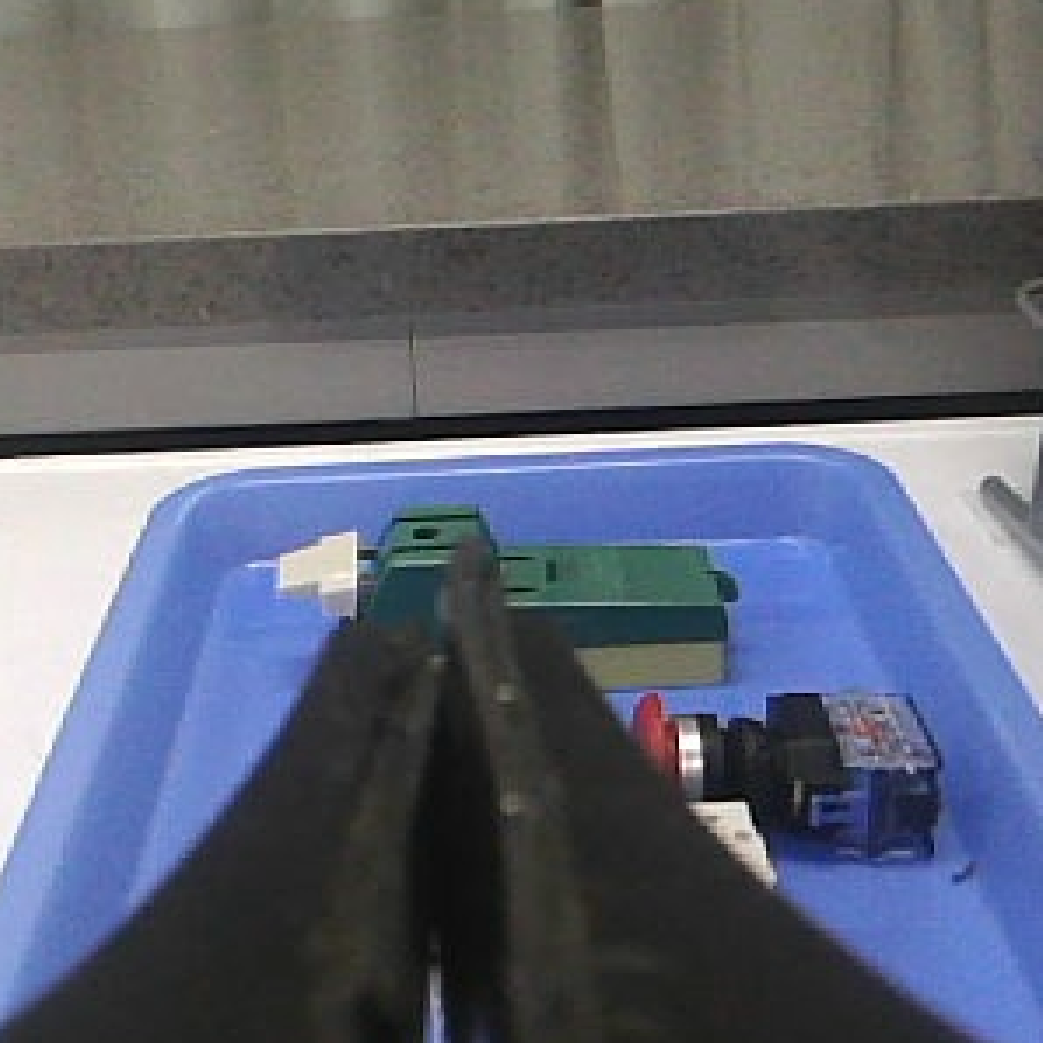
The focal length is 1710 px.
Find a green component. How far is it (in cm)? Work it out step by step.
Pixel: (638, 607)
Edge pixels: (373, 569), (726, 627)
Span in pixels = √((726 − 373)² + (627 − 569)²) = 358 px
True span ≈ 10.8 cm
Distance from the camera = focal length × true span ÷ span in pixels = 1710 × 10.8 ÷ 358 = 51.6 cm
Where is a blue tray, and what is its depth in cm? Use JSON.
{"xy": [1030, 936], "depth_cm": 39.9}
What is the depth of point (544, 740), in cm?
9.6
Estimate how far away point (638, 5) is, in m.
1.241
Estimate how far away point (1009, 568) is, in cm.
59.7
